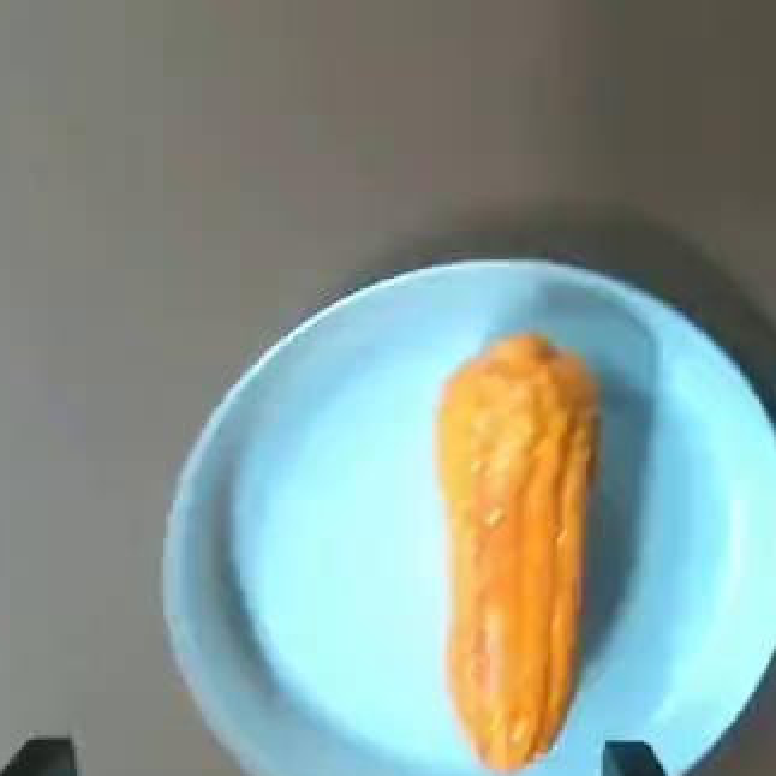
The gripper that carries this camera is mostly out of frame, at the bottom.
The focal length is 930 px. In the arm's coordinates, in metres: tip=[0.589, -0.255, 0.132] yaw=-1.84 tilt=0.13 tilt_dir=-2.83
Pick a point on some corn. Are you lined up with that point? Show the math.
Corn: at (515, 544)
Where the gripper would land: (339, 513)
Error right in the picture ~ 0.046 m
Error up in the picture ~ 0.002 m
Picture right, in the arm's axes = (cos(yaw), sin(yaw)) = (cos(-1.84), sin(-1.84)) = (-0.266, -0.964)
Picture up, in the arm's axes = (-sin(yaw), cos(yaw)) = (0.964, -0.266)
Move = error right * picture right + error up * picture up = 0.046 * (-0.266, -0.964) + 0.002 * (0.964, -0.266) = (-0.010, -0.045) m
Target = tip + move = (0.589, -0.255) + (-0.010, -0.045) = (0.579, -0.300) m
Distance to move = sqrt((-0.010)**2 + (-0.045)**2) = 0.046 m
Lined up (within 0.02 m)? 0.046 >= 0.02, so no
